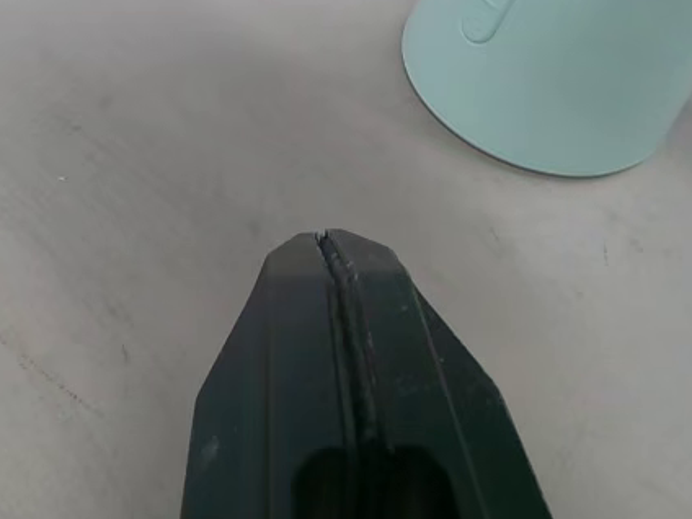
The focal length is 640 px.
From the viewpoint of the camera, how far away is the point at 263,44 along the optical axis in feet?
0.559

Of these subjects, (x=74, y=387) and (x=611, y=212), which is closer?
(x=74, y=387)

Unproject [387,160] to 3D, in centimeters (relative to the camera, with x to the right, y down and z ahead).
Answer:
(1.0, -2.4, 15.6)

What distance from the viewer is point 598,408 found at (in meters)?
0.130

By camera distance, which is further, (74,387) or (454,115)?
(454,115)

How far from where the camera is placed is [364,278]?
76 millimetres

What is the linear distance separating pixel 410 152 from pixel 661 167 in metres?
0.068

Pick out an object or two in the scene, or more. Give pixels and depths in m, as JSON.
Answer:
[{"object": "worktop", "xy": [13, 150], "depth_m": 0.137}]

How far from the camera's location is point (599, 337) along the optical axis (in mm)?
139

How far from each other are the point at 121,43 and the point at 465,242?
10.2 centimetres

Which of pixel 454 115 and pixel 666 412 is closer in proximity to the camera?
pixel 666 412

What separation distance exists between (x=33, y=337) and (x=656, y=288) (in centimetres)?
13.2

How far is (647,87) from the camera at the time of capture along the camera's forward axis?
0.151m

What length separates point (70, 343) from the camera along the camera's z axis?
0.382ft

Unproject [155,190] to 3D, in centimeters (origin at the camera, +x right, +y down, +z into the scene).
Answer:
(-4.2, -1.5, 13.8)

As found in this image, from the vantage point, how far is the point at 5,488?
0.102 meters

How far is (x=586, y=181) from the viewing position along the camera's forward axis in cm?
16.5

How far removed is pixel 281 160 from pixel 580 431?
8.4 centimetres
